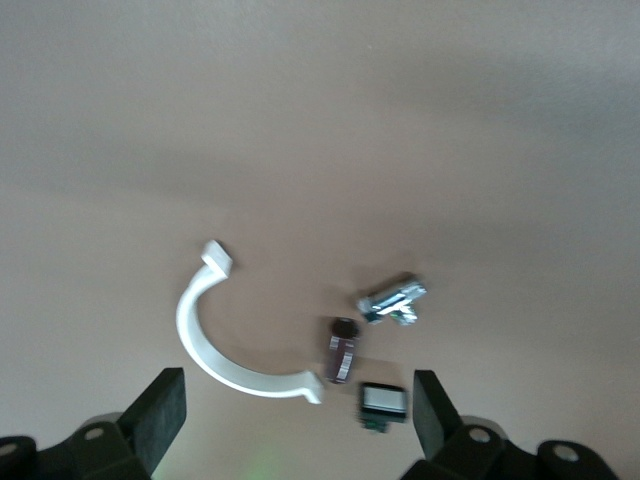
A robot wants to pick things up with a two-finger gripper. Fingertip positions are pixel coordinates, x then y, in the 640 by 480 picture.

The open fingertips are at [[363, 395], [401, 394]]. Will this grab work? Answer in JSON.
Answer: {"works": false, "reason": "too_narrow"}

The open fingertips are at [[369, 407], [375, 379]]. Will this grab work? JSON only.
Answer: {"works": true}

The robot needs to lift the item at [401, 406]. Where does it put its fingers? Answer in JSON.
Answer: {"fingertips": [[359, 381], [409, 407]]}

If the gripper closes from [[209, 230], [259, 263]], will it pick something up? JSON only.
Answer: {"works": false, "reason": "slips"}

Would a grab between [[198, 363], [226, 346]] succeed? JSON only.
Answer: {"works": true}

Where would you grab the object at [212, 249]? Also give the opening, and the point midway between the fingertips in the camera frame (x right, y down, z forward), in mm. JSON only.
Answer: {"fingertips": [[173, 332], [211, 314]], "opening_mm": 51, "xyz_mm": [-132, 80, 390]}

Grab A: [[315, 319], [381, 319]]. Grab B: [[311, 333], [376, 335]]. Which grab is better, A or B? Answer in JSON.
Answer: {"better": "B", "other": "blocked"}

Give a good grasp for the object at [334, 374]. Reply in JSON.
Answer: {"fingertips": [[318, 342], [364, 348]]}

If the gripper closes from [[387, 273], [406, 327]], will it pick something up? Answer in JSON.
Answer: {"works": true}

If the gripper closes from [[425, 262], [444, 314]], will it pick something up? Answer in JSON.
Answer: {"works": false, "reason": "slips"}

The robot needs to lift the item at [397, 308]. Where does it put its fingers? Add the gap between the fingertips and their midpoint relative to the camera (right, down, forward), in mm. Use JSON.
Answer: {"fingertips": [[385, 326], [405, 262]], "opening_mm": 73, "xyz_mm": [65, 47, 353]}

